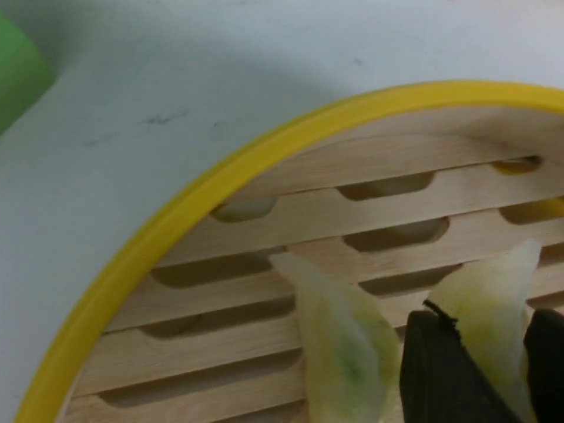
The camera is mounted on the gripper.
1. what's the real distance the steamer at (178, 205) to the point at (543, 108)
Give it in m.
0.097
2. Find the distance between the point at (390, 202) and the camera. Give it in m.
0.157
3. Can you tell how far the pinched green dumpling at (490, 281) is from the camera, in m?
0.126
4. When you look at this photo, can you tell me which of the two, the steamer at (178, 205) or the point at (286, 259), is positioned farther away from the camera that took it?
point at (286, 259)
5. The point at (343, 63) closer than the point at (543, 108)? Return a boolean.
false
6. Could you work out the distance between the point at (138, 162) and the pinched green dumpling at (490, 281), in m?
0.113
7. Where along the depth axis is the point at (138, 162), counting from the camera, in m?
0.174
